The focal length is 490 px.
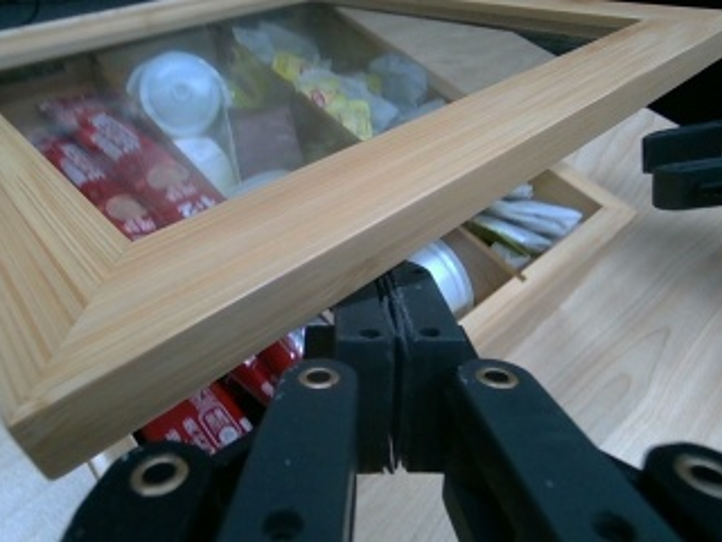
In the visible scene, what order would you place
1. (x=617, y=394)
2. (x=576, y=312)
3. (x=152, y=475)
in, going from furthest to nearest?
(x=576, y=312) → (x=617, y=394) → (x=152, y=475)

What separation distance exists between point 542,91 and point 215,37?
179 millimetres

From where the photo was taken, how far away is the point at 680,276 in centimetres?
31.9

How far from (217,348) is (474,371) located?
39 millimetres

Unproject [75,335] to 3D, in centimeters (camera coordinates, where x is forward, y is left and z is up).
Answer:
(6.8, 4.1, -0.9)

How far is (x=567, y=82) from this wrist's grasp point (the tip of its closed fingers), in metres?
0.106

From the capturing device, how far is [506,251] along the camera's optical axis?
210 millimetres

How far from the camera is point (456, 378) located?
0.074 m

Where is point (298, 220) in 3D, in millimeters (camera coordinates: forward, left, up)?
(89, 11, 9)

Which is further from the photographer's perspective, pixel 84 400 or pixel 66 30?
pixel 66 30

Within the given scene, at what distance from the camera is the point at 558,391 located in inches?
9.76

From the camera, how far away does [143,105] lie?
8.39 inches

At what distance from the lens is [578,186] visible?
0.230 meters

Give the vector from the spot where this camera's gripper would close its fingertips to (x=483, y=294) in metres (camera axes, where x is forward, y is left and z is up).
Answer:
(0.084, -0.046, -0.002)

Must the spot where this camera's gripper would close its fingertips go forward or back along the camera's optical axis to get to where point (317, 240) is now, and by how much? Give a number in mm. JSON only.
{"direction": "back", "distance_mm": 29}

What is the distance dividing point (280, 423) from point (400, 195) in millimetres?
50

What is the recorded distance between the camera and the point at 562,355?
0.262 m

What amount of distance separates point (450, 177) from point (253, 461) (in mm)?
67

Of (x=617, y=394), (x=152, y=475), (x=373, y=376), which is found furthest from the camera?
(x=617, y=394)

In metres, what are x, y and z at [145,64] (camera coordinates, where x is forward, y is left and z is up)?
(0.229, 0.104, 0.100)

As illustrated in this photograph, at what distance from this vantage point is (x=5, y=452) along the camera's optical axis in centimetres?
18.1

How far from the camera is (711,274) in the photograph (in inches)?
12.80

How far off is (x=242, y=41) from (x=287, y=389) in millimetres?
240

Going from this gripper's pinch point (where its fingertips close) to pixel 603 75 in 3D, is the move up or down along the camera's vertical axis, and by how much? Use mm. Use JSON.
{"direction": "up", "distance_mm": 72}

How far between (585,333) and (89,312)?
26.3cm

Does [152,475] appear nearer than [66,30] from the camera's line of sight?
Yes
